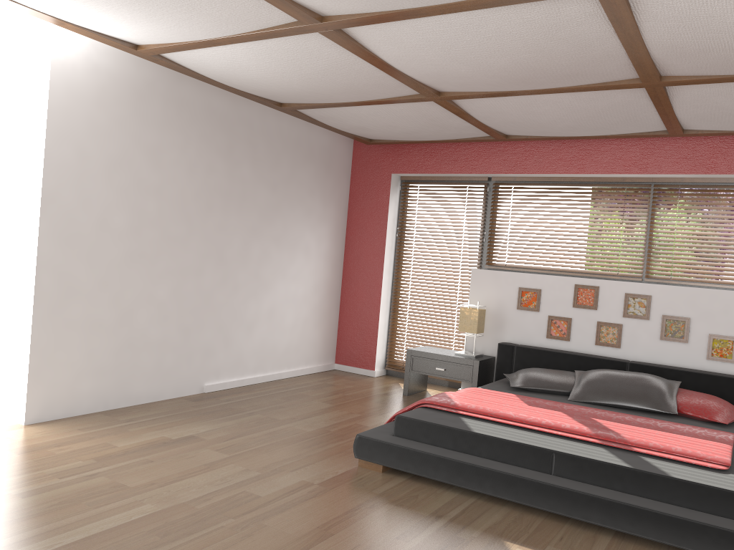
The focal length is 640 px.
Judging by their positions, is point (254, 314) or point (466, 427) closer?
point (466, 427)

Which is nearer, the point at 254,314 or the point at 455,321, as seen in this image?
the point at 254,314

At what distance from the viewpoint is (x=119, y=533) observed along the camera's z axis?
259cm

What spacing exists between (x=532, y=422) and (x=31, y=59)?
12.4 feet

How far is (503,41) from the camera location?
10.4 ft

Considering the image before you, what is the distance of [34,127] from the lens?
394cm

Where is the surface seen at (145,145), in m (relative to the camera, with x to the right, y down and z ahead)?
(-1.57, -0.92, 4.51)

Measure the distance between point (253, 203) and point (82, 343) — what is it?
1.91 metres

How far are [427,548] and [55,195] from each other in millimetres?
3034

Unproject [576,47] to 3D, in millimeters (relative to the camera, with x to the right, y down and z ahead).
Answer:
(1050, -1139, 3182)

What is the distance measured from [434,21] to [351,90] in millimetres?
1366

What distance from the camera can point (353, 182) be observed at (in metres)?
6.75

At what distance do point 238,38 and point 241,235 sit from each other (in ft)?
7.12

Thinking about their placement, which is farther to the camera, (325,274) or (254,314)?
(325,274)

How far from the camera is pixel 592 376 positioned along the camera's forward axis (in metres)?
4.66

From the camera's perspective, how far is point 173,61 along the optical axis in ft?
13.6

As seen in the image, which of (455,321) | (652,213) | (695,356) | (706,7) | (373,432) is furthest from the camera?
(455,321)

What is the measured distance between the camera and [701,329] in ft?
16.2

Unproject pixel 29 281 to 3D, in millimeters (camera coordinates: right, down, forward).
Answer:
(-2083, 38, 3926)

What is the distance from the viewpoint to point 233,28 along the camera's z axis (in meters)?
3.37

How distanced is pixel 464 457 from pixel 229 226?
2879 millimetres

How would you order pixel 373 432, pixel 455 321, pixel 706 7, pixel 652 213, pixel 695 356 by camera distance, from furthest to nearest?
pixel 455 321 > pixel 652 213 > pixel 695 356 > pixel 373 432 > pixel 706 7

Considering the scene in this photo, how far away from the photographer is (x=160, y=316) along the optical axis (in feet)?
15.6
